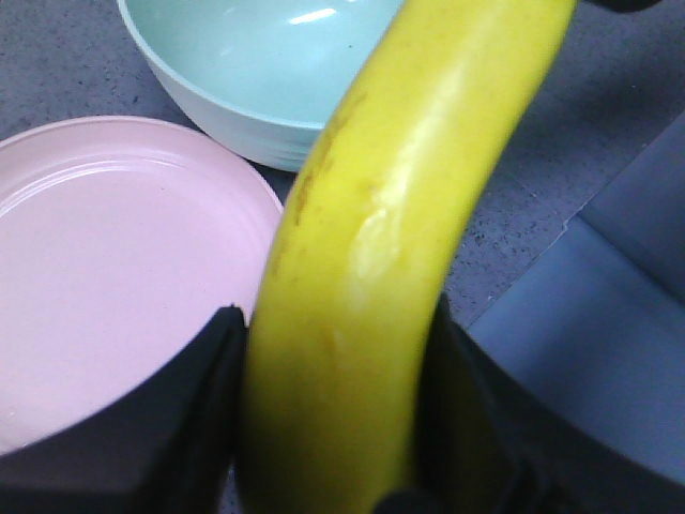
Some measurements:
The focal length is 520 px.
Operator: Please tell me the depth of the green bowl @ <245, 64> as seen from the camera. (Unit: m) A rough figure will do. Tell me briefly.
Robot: About 0.34 metres.
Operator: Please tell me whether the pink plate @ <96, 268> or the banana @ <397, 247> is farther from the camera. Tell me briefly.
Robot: It would be the pink plate.
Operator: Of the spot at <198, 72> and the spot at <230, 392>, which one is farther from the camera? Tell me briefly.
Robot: Looks like the spot at <198, 72>.
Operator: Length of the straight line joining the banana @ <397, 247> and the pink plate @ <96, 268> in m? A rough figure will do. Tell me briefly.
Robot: I get 0.23 metres.
